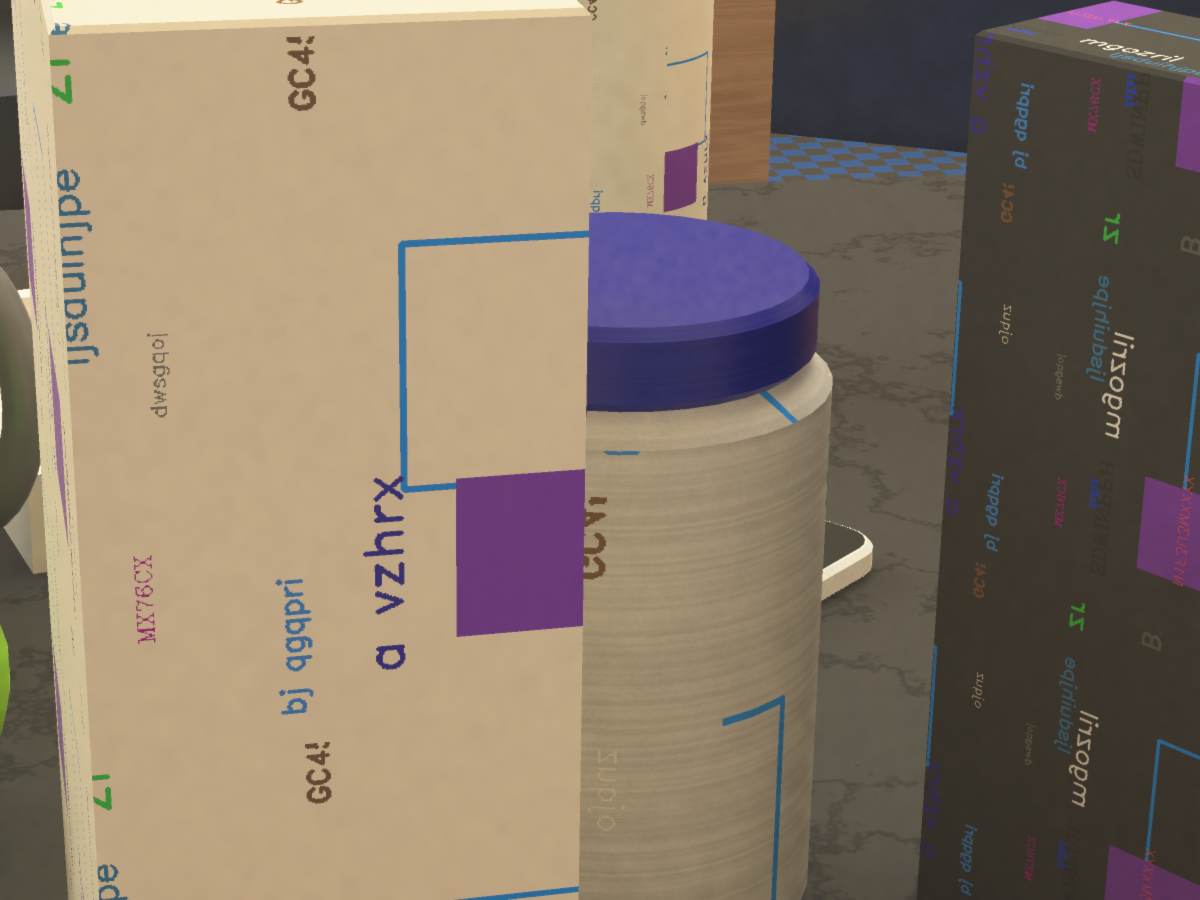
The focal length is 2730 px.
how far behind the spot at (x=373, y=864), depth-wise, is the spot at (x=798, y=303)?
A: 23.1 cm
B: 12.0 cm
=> B
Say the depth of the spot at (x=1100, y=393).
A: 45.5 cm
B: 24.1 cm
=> A
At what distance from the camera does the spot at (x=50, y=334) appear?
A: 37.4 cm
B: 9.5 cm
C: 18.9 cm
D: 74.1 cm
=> A
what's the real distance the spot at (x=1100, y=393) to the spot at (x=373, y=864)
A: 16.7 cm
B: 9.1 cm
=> A
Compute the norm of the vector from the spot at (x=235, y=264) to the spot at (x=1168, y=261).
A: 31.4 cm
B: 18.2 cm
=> B
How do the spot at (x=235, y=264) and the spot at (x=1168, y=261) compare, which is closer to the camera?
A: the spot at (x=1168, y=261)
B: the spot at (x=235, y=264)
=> B
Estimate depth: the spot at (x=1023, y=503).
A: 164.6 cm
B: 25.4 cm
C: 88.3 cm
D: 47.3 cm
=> D
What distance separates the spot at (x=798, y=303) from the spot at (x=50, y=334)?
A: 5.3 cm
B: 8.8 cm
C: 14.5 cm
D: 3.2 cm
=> C
